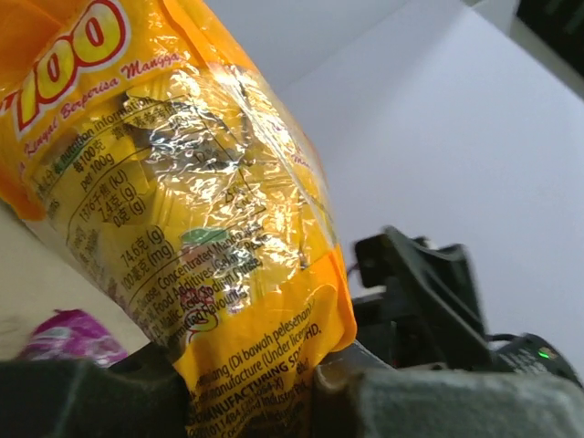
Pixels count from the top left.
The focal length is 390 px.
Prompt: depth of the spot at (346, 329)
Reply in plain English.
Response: 3.4 inches.

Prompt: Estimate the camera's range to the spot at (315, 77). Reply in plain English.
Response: Close to 36.4 inches.

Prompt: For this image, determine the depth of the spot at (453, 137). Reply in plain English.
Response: I'd say 31.8 inches.

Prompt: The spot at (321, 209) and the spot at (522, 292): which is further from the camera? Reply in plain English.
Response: It would be the spot at (522, 292).

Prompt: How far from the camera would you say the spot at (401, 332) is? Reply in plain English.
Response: That's 9.6 inches.

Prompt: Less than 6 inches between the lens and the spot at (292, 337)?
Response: Yes.

